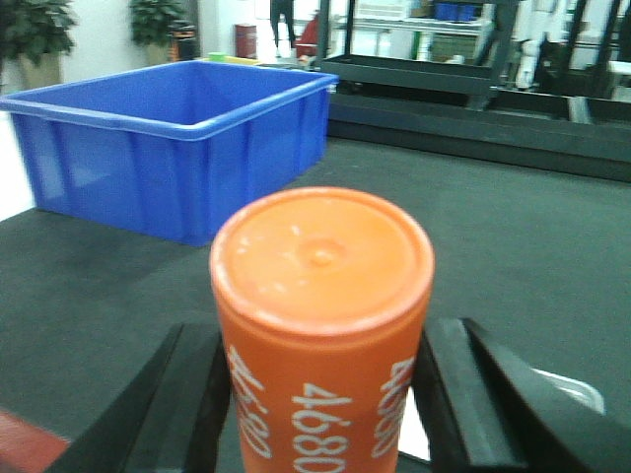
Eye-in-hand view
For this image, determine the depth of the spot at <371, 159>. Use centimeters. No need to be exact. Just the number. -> 102
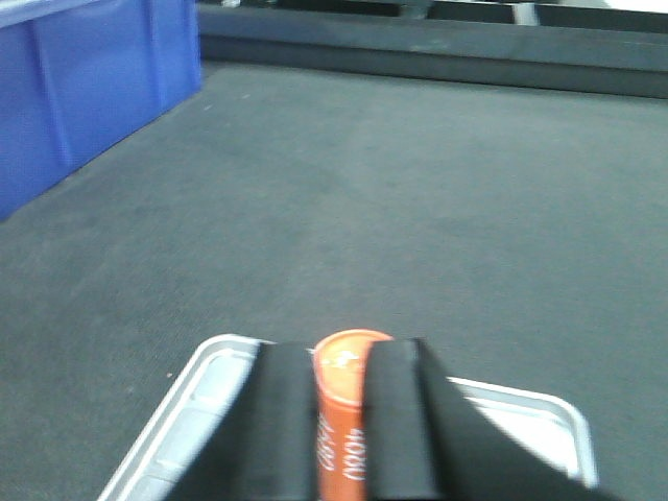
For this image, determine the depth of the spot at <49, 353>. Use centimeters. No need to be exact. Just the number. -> 34
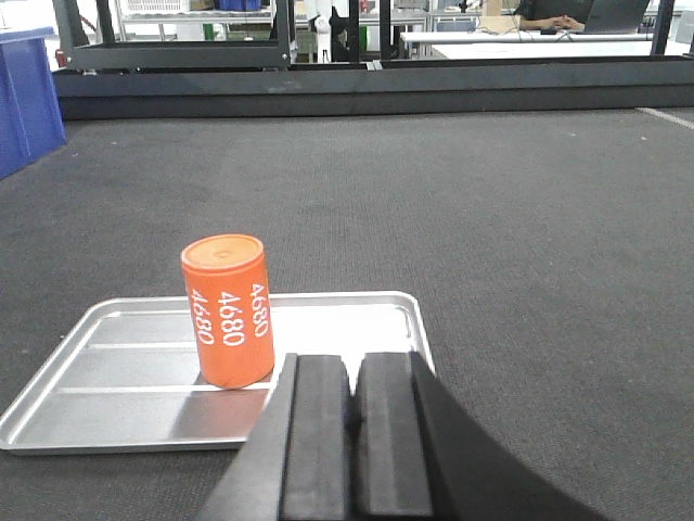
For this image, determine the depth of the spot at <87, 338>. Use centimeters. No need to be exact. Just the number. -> 37
